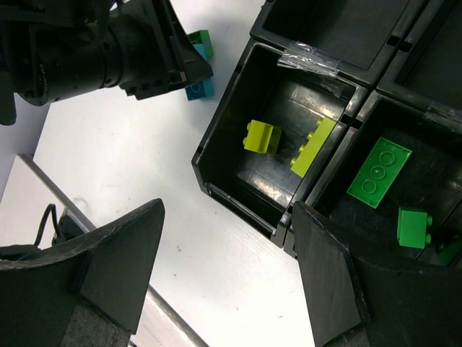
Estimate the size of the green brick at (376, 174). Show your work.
Real size ≈ 6.3 cm
Endpoints: (361, 200), (396, 144)
Size in the image = √((396 - 361)² + (200 - 144)²) = 66 px
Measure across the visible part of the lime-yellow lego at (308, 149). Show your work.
Real size ≈ 6.2 cm
Endpoints: (295, 172), (329, 118)
Size in the image = √((329 - 295)² + (172 - 118)²) = 64 px
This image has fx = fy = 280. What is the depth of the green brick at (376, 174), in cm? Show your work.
Depth = focal length × real size / size in the image = 280 × 6.3 / 66 = 26.7 cm
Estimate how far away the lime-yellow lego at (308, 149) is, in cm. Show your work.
Depth = focal length × real size / size in the image = 280 × 6.2 / 64 = 27.1 cm
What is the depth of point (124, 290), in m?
0.10
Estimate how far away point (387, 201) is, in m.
0.28
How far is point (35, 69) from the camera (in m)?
0.18
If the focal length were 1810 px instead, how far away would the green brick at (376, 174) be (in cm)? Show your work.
Depth = focal length × real size / size in the image = 1810 × 6.3 / 66 = 172.8 cm
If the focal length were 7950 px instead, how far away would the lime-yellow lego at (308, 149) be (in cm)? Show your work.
Depth = focal length × real size / size in the image = 7950 × 6.2 / 64 = 770.2 cm
